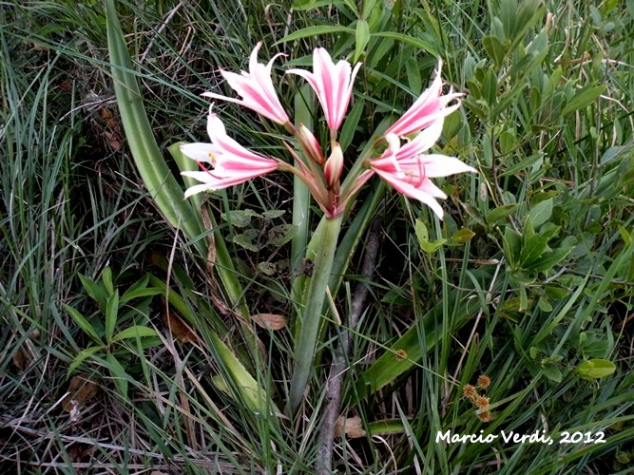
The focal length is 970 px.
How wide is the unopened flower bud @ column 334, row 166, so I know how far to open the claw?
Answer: 2.2 cm
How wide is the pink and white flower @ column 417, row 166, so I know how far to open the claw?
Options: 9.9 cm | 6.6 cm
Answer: 9.9 cm
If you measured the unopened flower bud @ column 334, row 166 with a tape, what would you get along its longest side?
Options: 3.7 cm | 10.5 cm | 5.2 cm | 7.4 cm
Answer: 5.2 cm
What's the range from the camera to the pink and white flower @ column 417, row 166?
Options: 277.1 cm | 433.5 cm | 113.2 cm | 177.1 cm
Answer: 113.2 cm
